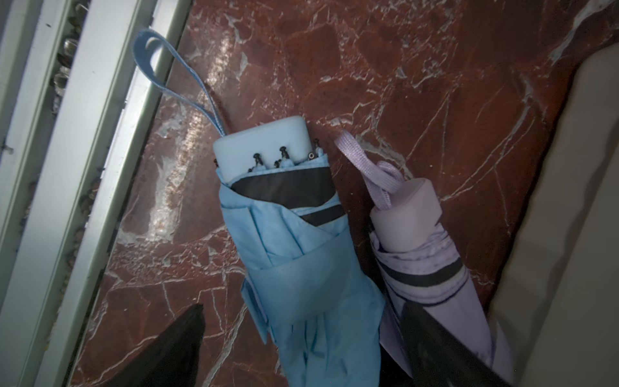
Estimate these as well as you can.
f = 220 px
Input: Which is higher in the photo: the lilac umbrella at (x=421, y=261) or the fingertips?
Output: the lilac umbrella at (x=421, y=261)
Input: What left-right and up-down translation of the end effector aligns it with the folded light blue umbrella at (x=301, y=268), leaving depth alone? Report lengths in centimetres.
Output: left: 0.2 cm, then up: 0.5 cm
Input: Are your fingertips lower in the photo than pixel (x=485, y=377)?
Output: no
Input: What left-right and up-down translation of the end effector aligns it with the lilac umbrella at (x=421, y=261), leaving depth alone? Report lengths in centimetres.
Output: right: 6.5 cm, then up: 0.0 cm
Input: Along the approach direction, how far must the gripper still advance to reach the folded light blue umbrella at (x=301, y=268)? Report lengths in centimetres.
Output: 2.1 cm
